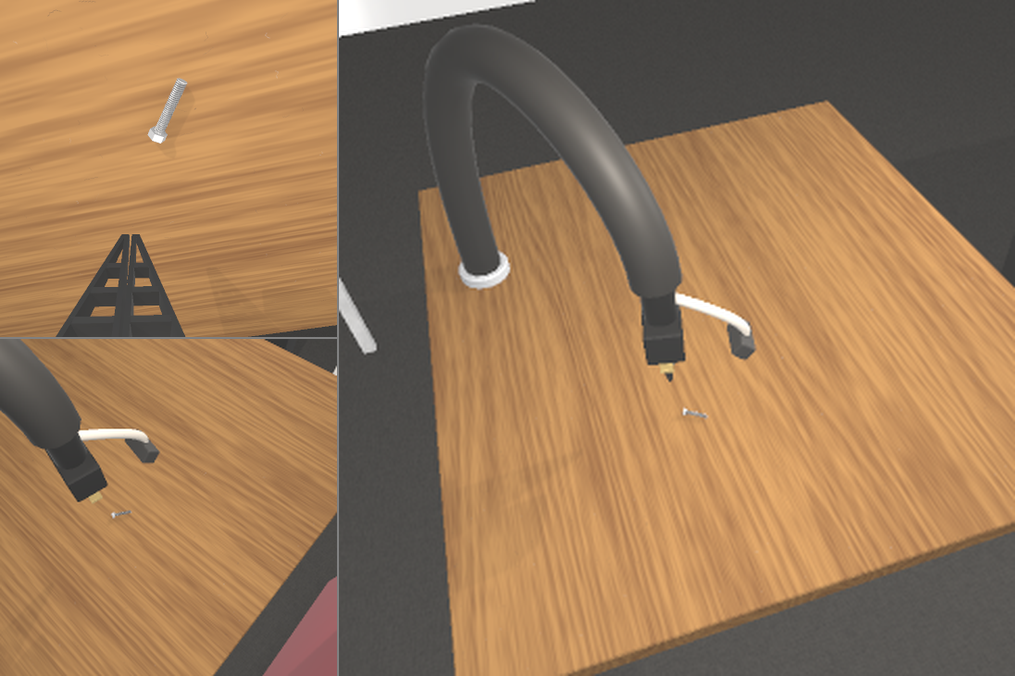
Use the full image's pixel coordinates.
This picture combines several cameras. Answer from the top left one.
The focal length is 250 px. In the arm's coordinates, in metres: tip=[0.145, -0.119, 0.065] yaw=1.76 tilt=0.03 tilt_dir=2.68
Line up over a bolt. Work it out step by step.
Bolt: at (167, 112)
Spot straight below the gripper: (135, 154)
Error right in the image ≈ 0.018 m
Error up in the image ≈ 0.032 m
Image right, in the arm's axes = (cos(yaw), sin(yaw)) = (cos(1.76), sin(1.76)) = (-0.188, 0.982)
Image up, in the arm's axes = (-sin(yaw), cos(yaw)) = (-0.982, -0.188)
Move = error right × image right + error up × image up = 0.018 × (-0.188, 0.982) + 0.032 × (-0.982, -0.188) = (-0.035, 0.012) m
New position = tip + move = (0.145, -0.119) + (-0.035, 0.012) = (0.110, -0.107) m
Length of the move = √((-0.035)² + 0.012²) = 0.037 m
Lined up before the move (within 0.02 m)? 0.037 ≥ 0.02, so no
